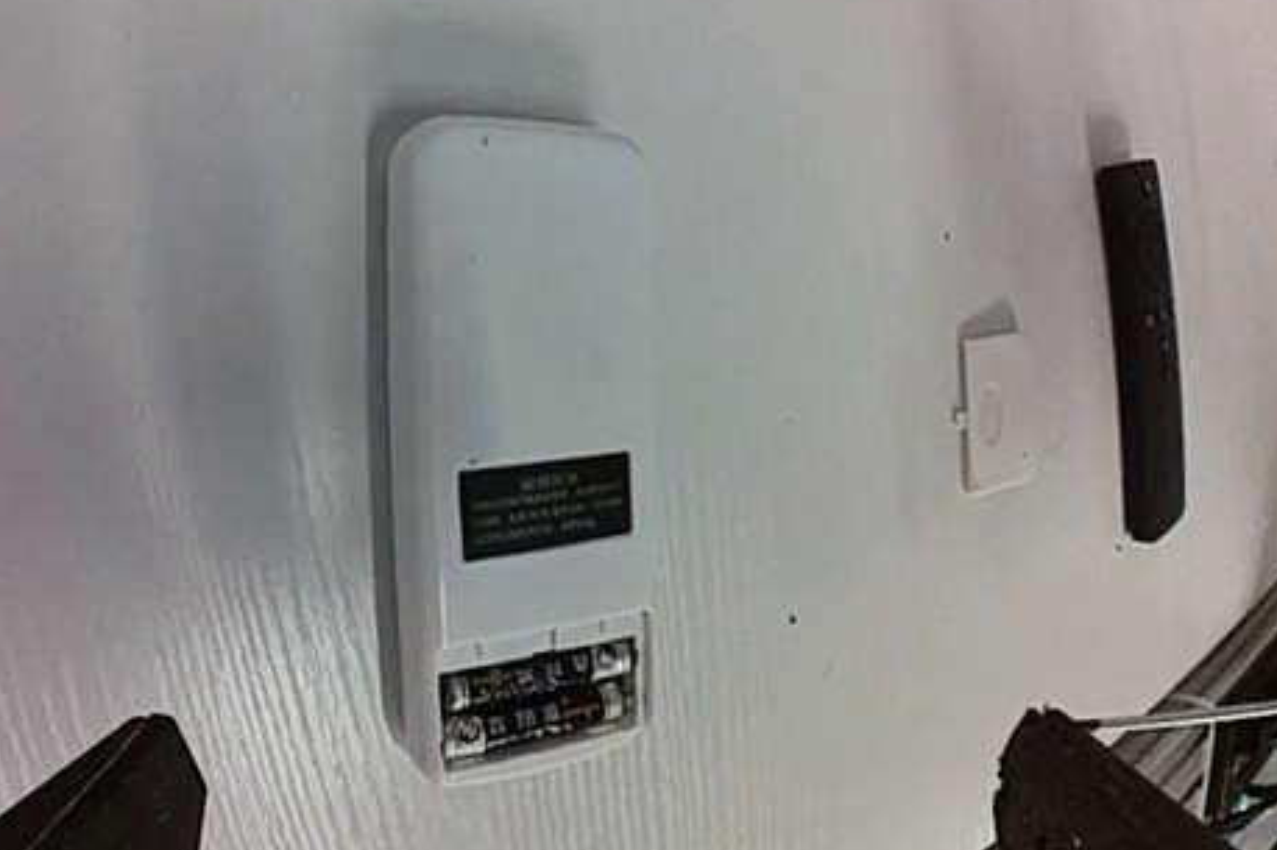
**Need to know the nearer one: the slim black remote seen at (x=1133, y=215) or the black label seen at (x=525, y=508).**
the black label

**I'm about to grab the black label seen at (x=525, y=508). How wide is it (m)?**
0.017 metres

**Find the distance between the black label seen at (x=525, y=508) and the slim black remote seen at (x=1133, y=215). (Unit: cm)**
26.6 centimetres

